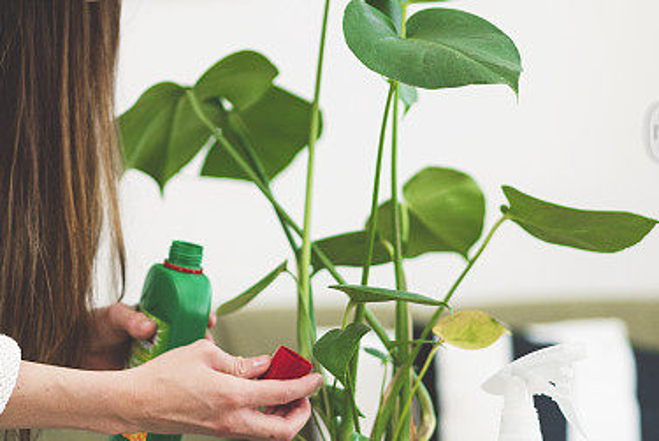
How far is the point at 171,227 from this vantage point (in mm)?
2127

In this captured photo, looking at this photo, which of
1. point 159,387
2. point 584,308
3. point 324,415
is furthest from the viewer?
point 584,308

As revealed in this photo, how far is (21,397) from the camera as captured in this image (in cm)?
95

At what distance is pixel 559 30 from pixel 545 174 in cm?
23

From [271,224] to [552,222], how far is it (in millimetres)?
1064

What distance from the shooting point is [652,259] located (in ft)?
7.38

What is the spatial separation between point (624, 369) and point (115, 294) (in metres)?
0.86

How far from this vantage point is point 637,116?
2226mm

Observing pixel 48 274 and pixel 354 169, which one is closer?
pixel 48 274

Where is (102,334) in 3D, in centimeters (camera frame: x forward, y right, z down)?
(127, -20, 10)

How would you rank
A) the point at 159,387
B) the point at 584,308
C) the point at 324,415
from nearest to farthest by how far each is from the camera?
1. the point at 159,387
2. the point at 324,415
3. the point at 584,308

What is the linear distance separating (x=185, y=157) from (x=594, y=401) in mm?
772

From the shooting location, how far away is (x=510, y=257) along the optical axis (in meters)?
2.21

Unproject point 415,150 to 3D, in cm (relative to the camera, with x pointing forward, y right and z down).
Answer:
(218, 13, -11)

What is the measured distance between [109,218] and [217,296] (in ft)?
2.84

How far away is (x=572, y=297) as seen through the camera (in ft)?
6.89

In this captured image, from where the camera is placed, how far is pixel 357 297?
114cm

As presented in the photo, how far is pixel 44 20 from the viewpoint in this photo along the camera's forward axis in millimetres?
1211

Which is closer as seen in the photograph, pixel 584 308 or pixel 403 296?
pixel 403 296

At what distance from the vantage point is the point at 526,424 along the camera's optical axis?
1.14m

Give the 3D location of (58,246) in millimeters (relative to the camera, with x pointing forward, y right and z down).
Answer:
(1233, -237, 23)

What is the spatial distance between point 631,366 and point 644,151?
1.48 ft

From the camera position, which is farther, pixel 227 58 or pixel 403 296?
pixel 227 58
